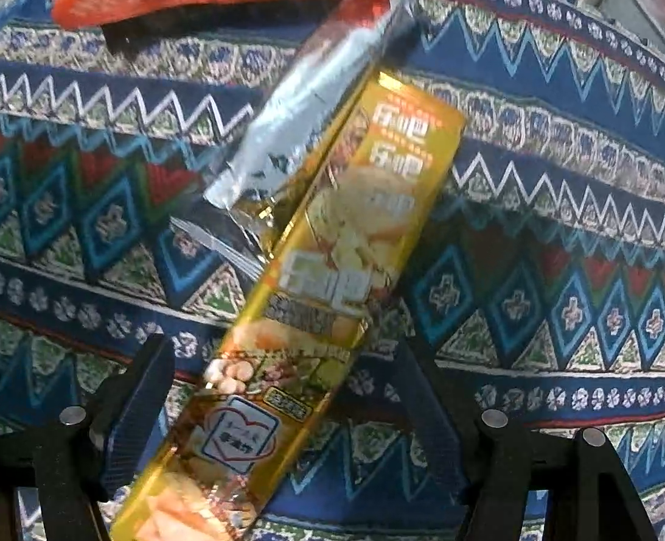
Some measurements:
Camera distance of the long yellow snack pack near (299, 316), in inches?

4.5 in

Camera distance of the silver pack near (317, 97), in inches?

5.0 in

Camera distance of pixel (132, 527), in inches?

3.8 in

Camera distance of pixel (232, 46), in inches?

5.9 in

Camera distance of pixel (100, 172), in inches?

5.4 in

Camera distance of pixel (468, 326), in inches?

6.0 in

